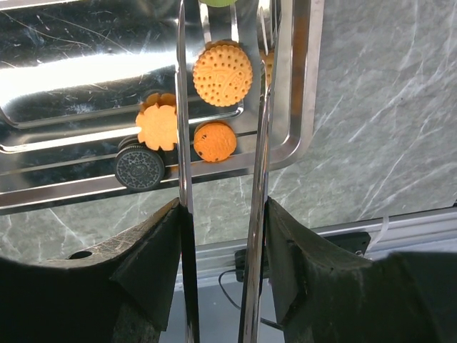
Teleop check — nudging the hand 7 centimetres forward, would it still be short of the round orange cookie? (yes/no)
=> yes
